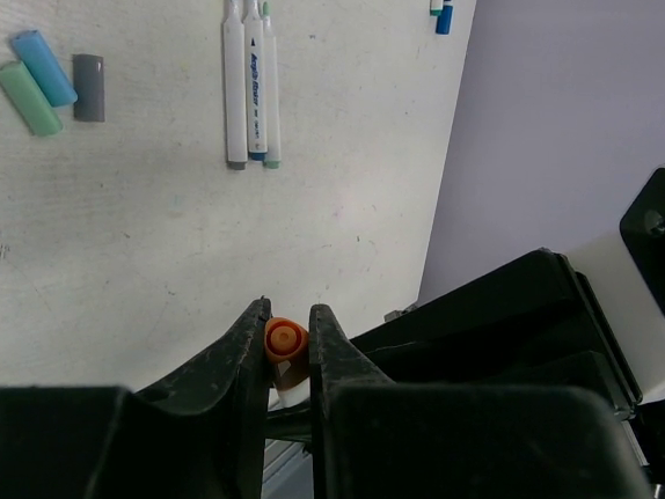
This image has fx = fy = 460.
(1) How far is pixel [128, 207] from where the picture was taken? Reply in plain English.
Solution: 25.5cm from the camera.
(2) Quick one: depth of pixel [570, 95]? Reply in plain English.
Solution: Approximately 68.5cm.
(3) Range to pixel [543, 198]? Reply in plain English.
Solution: It's roughly 73.0cm from the lens.
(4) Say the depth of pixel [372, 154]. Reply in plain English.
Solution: It's about 50.9cm away.
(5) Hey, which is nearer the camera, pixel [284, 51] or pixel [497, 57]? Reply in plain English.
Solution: pixel [284, 51]
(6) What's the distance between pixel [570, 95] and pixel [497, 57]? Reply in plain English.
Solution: roughly 12.3cm
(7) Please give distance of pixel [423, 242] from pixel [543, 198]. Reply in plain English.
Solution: ~19.7cm
